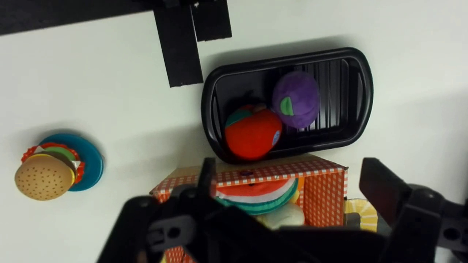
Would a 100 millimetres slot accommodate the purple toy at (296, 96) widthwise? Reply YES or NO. YES.
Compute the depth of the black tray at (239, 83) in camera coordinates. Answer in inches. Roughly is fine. 16 inches.
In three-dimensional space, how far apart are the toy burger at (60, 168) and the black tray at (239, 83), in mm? 282 millimetres.
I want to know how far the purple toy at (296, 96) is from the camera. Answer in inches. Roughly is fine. 14 inches.
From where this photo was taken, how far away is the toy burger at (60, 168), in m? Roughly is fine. 0.38 metres.
